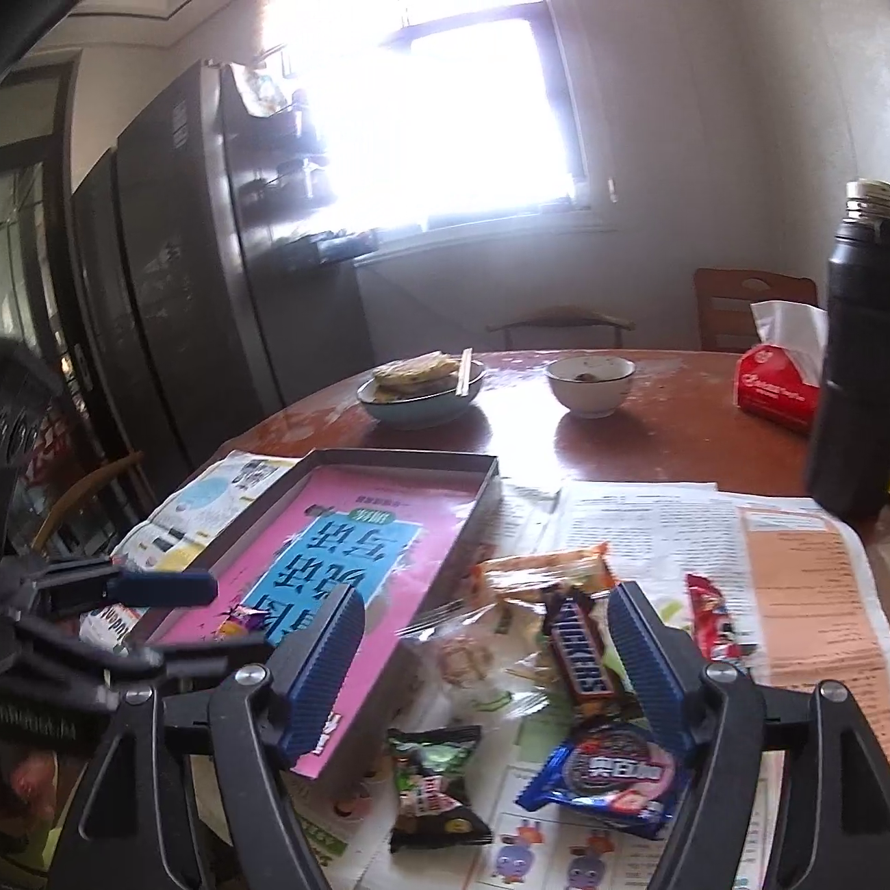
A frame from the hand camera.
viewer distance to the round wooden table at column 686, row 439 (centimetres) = 43.9
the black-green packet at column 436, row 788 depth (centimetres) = 15.1
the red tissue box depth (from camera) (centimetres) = 41.5
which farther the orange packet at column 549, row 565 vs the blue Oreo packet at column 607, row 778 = orange packet
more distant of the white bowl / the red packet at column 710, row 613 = white bowl
